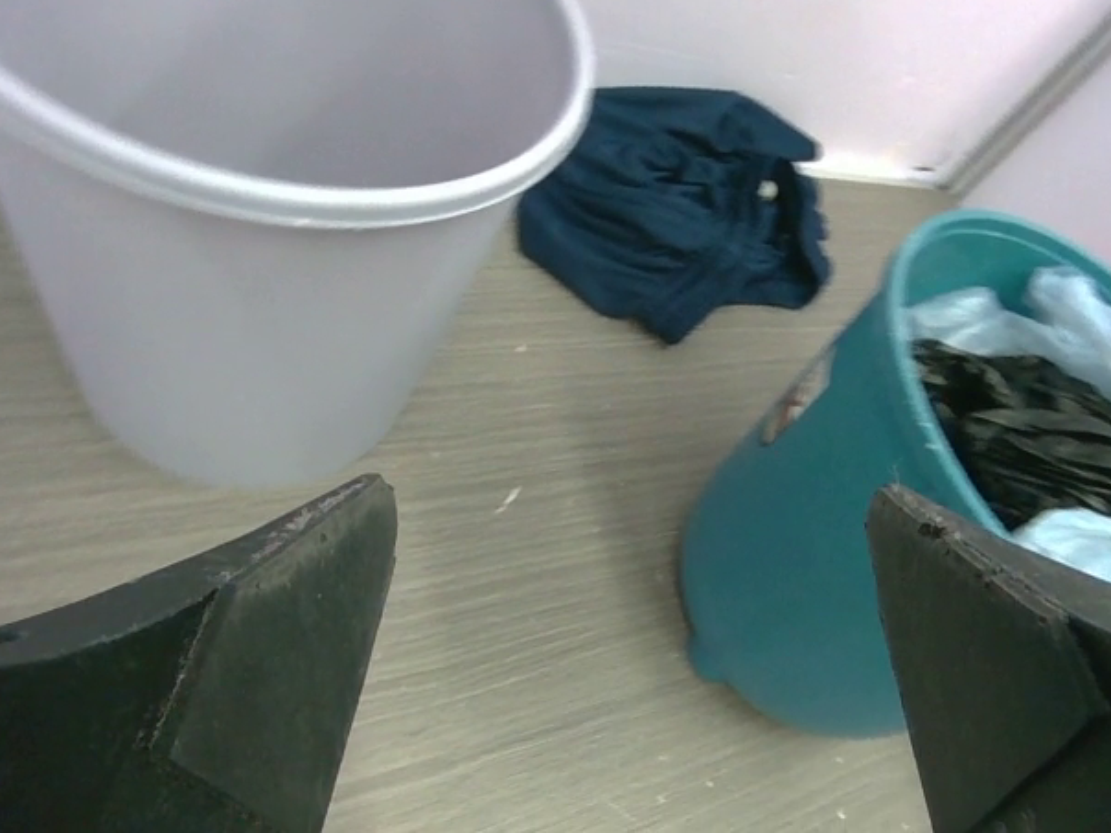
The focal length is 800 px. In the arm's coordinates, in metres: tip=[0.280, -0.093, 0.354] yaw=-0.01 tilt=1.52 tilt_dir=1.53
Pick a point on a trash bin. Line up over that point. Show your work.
Trash bin: at (265, 120)
Spot straight below the gripper: (368, 799)
Offset right in the image ≈ -0.141 m
Offset up in the image ≈ 0.331 m
Image right, in the arm's axes = (cos(yaw), sin(yaw)) = (cos(-0.01), sin(-0.01)) = (1.000, -0.010)
Image up, in the arm's axes = (-sin(yaw), cos(yaw)) = (0.010, 1.000)
Move = offset right · image right + offset up · image up = -0.141 · (1.000, -0.010) + 0.331 · (0.010, 1.000) = (-0.138, 0.332) m
Target = tip + move = (0.280, -0.093) + (-0.138, 0.332) = (0.142, 0.239) m
Length of the move = √((-0.138)² + 0.332²) = 0.360 m
Lined up before the move (within 0.02 m)? 0.360 ≥ 0.02, so no
